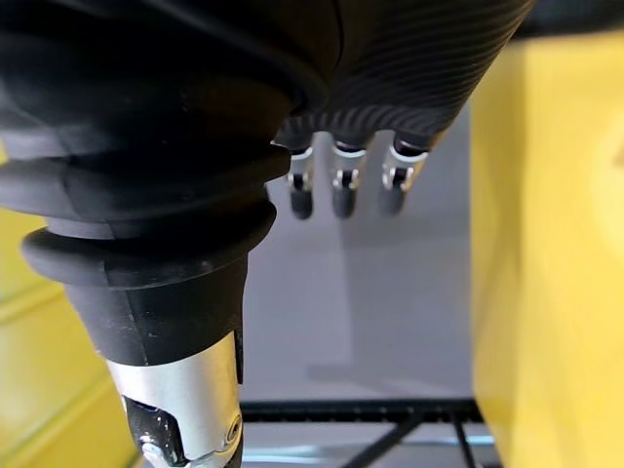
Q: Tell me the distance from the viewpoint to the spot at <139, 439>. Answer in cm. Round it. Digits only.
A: 8
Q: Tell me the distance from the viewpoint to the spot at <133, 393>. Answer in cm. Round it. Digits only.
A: 7
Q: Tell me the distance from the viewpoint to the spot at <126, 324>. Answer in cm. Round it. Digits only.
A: 6
